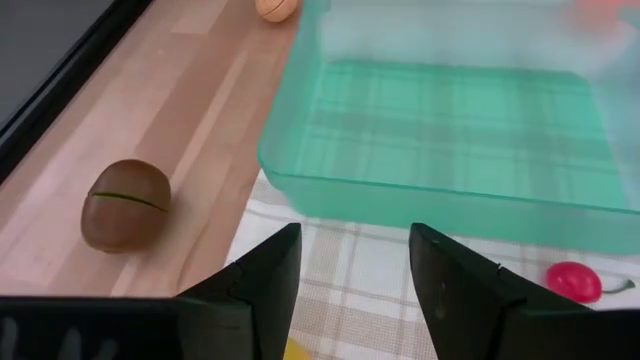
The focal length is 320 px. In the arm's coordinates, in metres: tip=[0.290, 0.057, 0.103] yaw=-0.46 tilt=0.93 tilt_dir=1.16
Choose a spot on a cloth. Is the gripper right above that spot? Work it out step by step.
Cloth: at (358, 320)
Spot straight below the gripper: (350, 310)
Gap right in the picture ≈ 0.005 m
Gap up in the picture ≈ -0.005 m
Picture right, in the arm's axes = (cos(yaw), sin(yaw)) = (cos(-0.46), sin(-0.46)) = (0.896, -0.444)
Picture up, in the arm's axes = (-sin(yaw), cos(yaw)) = (0.444, 0.896)
Move = gap right × picture right + gap up × picture up = 0.005 × (0.896, -0.444) + (-0.005) × (0.444, 0.896) = (0.002, -0.007) m
Target = tip + move = (0.290, 0.057) + (0.002, -0.007) = (0.292, 0.050) m
Distance to move = √(0.002² + (-0.007)²) = 0.007 m
Lined up (within 0.02 m)? 0.007 < 0.02, so yes
